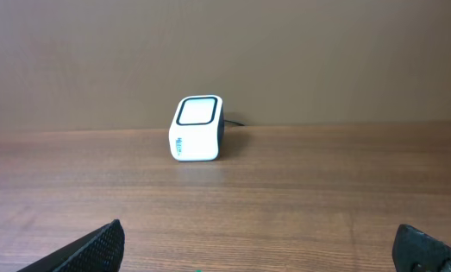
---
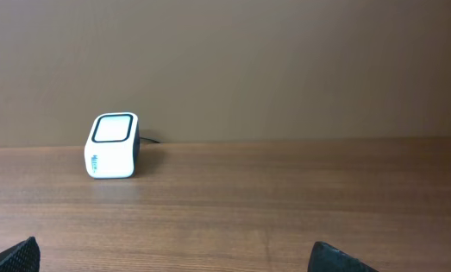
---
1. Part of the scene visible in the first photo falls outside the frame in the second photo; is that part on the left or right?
left
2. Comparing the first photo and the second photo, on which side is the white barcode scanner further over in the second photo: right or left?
left
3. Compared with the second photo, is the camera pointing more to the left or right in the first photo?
left
